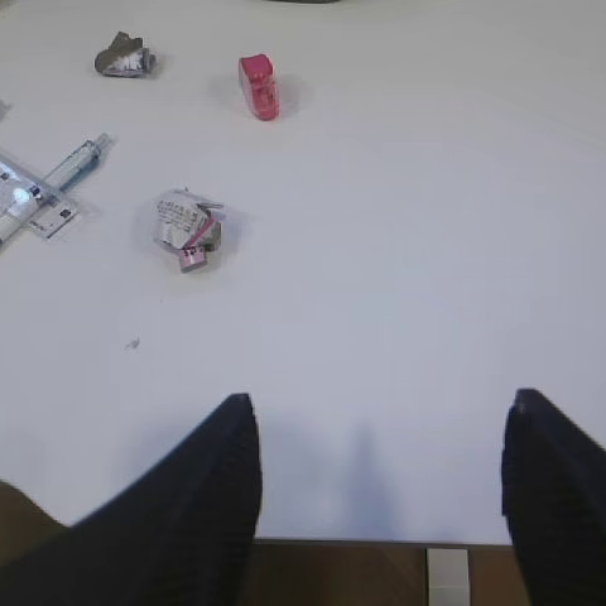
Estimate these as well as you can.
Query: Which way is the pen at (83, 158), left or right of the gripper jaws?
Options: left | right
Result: left
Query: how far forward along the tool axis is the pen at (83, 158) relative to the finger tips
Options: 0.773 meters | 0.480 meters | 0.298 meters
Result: 0.298 meters
